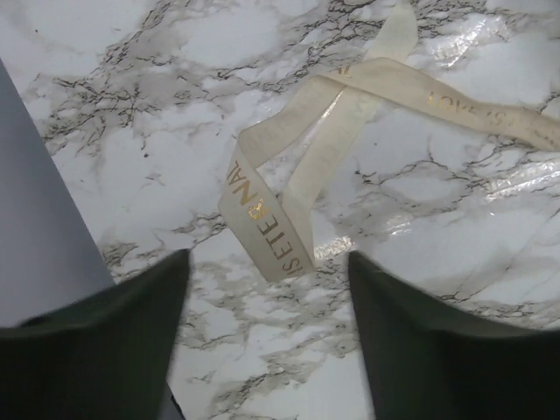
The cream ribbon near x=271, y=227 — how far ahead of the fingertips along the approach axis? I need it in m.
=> Around 0.092 meters to go.
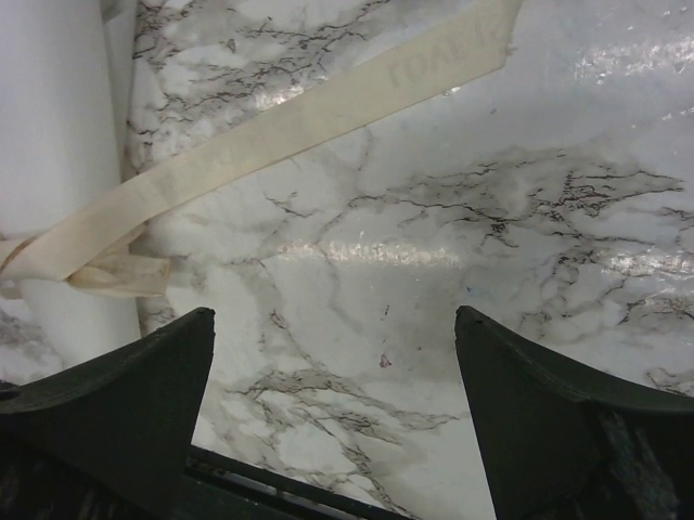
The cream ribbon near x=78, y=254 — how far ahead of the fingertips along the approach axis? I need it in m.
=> Around 0.078 meters to go.
